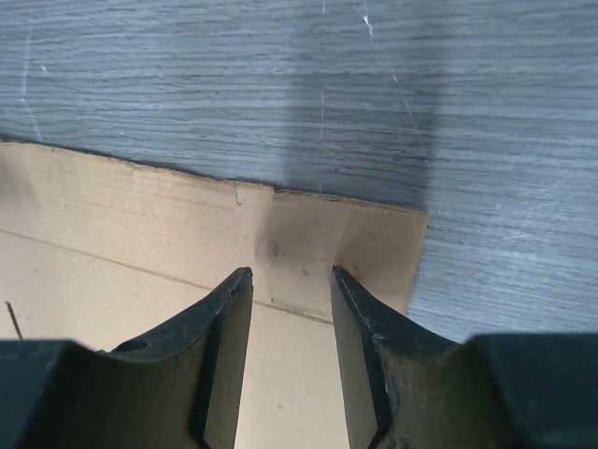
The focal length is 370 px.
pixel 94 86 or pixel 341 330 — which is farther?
pixel 94 86

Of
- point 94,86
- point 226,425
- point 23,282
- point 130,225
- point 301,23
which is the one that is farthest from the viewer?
point 23,282

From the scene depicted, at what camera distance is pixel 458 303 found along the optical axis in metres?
0.140

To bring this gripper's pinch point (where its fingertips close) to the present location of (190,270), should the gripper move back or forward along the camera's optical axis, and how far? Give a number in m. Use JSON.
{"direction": "forward", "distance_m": 0.030}

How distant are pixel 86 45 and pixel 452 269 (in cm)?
17.2

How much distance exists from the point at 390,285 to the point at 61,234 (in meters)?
0.179

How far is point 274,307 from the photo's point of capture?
17.1 cm

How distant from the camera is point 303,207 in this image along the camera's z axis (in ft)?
0.476

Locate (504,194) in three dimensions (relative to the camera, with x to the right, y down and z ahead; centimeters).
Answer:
(6.9, -1.1, 11.9)

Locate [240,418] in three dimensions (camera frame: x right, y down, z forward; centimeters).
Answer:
(-3.1, 11.2, 21.5)

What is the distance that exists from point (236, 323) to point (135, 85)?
0.108 meters

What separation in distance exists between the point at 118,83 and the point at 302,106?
0.082 m

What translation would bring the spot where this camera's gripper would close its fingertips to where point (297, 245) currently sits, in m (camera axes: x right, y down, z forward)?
(0.004, -0.011, 0.004)

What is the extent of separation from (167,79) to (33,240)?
0.465ft

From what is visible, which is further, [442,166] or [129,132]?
[129,132]

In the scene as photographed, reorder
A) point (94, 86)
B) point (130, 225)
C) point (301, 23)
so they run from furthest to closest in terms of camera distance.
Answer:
1. point (130, 225)
2. point (94, 86)
3. point (301, 23)

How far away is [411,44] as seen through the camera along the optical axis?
0.111 m

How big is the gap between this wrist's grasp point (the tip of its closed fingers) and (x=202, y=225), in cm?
4.7

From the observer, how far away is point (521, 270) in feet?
0.417

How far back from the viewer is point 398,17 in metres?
0.109

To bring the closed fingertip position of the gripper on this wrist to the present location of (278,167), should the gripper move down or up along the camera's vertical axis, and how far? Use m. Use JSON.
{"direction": "up", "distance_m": 0.041}

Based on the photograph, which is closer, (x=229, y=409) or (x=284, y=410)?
(x=229, y=409)

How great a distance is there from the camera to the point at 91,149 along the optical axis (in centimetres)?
17.2

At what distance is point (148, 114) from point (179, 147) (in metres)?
0.019

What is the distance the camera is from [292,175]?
0.142 meters

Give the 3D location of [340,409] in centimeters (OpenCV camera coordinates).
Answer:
(2.3, 9.1, 18.4)

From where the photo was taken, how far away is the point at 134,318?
0.690ft
